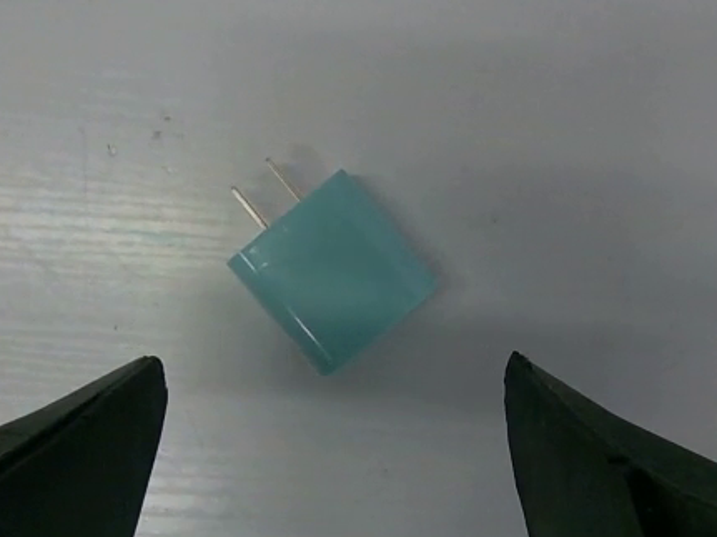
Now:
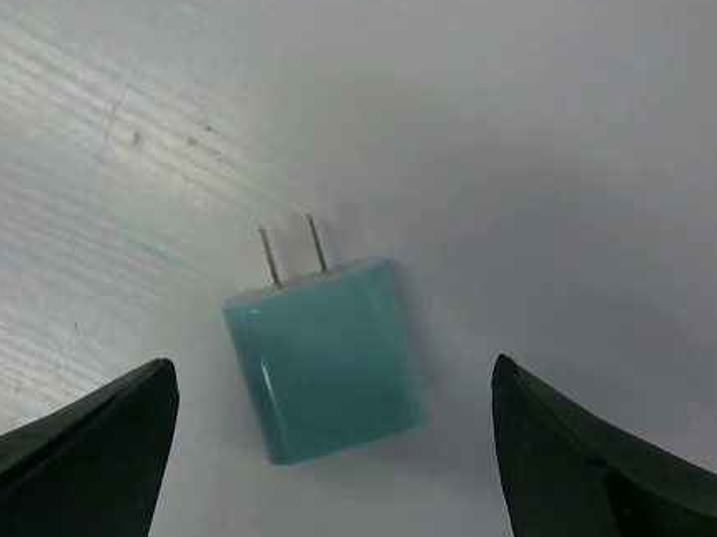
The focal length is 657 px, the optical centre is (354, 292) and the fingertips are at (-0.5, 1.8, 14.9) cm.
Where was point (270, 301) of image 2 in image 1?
[262, 233]
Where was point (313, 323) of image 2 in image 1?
[304, 238]
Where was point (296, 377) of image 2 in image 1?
[312, 297]
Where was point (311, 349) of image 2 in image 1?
[312, 263]
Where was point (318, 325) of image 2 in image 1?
[308, 239]
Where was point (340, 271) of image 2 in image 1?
[309, 193]
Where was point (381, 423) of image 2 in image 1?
[396, 306]
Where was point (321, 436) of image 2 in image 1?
[351, 336]
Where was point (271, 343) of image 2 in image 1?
[279, 274]
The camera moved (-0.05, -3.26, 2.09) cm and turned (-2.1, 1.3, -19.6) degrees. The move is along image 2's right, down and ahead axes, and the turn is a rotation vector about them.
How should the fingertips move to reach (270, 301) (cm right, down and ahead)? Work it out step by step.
Same point in image 1: (262, 233)
Lens distortion: small
Corrected for the turn = (262, 233) rotated by (2.1, -1.3, 19.6) degrees = (276, 179)
Shift in y = 179 - 301 = -122 px
Pixels from centre = 179 - 292 = -113 px
Depth = (focal length * move down - pixels from centre * move ahead) / shift = (657 * (-3.26) - (-113) * 2.09) / (-122) = (-2141.82 - (-236.17)) / (-122) = -1905.65 / (-122) = 15.6 cm
Right of the camera = (x - centre x) * depth / focal length = (270 - 354) * 15.6 / 657 = -2.0 cm
Down from the camera = (y - centre y) * depth / focal length = (301 - 292) * 15.6 / 657 = 0.2 cm
From the fingertips = (right, down, depth) - fingertips = (-2.0, 0.2, 15.6) - (-0.5, 1.8, 14.9) = (-1.5, -1.6, 0.7) cm
Would the fingertips close on that exact spot? no
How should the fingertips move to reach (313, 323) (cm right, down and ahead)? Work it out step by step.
Same point in image 1: (304, 238)
Lens distortion: small
Corrected for the turn = (304, 238) rotated by (2.1, -1.3, 19.6) degrees = (314, 198)
Shift in y = 198 - 323 = -125 px
Pixels from centre = 198 - 292 = -94 px
Depth = (focal length * move down - pixels from centre * move ahead) / shift = (657 * (-3.26) - (-94) * 2.09) / (-125) = (-2141.82 - (-196.46)) / (-125) = -1945.36 / (-125) = 15.6 cm
Right of the camera = (x - centre x) * depth / focal length = (313 - 354) * 15.6 / 657 = -1.0 cm
Down from the camera = (y - centre y) * depth / focal length = (323 - 292) * 15.6 / 657 = 0.7 cm
From the fingertips = (right, down, depth) - fingertips = (-1.0, 0.7, 15.6) - (-0.5, 1.8, 14.9) = (-0.5, -1.1, 0.7) cm
Would the fingertips close on that exact spot? maybe
